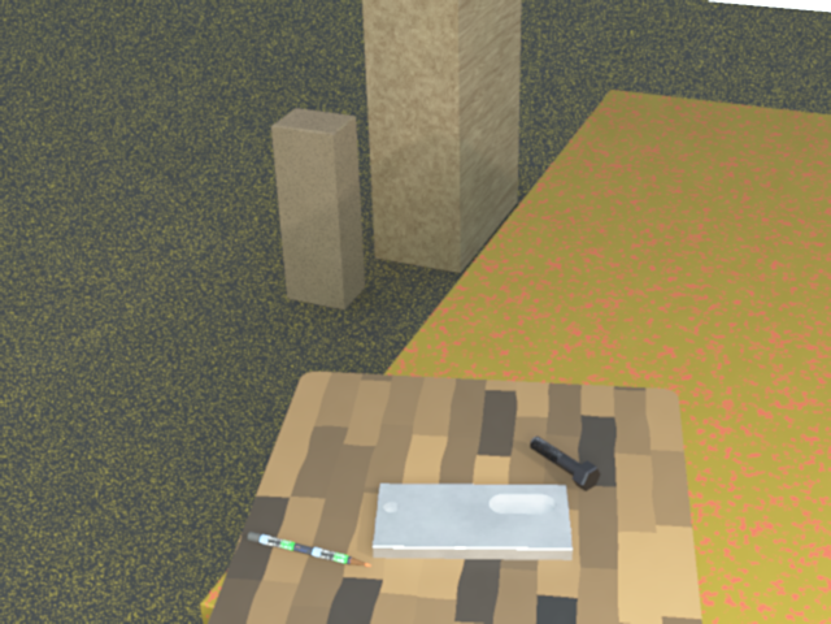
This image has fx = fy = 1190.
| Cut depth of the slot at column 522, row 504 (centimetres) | 1 |
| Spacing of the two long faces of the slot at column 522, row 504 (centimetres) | 3 |
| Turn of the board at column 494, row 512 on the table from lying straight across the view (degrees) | 3 |
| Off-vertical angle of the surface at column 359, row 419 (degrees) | 90 |
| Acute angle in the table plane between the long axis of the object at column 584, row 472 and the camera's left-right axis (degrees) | 51 |
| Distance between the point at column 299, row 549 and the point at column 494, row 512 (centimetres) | 19 |
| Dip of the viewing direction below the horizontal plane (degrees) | 31 |
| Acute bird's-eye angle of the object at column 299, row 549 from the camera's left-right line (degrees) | 21 |
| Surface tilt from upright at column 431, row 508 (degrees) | 90 |
